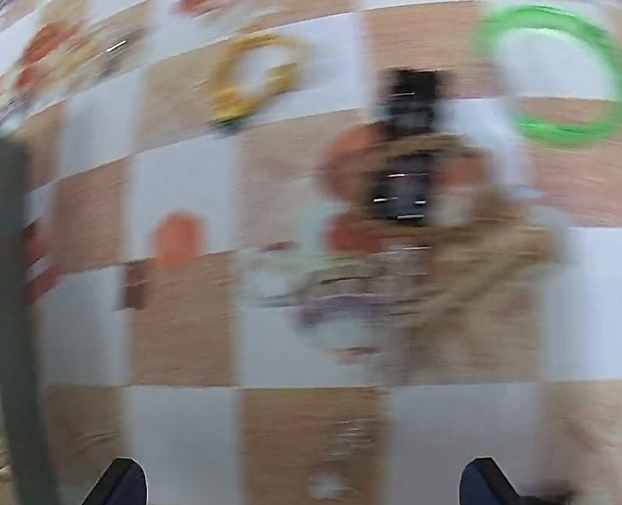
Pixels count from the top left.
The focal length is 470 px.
Input: How long would a straight line from the point at x=611, y=190 to the point at x=136, y=434 be? In cm, please.
Output: 25.6
Input: Which one is farther, camera-wise: the point at x=611, y=190 or the point at x=241, y=201?
Output: point at x=241, y=201
Input: Camera-to-point at x=437, y=391 range? In cm, please.
Output: 17.9
Input: Does the point at x=365, y=169 fall at a range of less than 10 centimeters from the camera? Return a boolean.
Output: False
Input: How far does the point at x=68, y=191 lie from the point of view of this shot? In cm, please.
Output: 26.0
Input: Checking: how far is the point at x=259, y=414 from my camera right now? In cm, please.
Output: 19.8
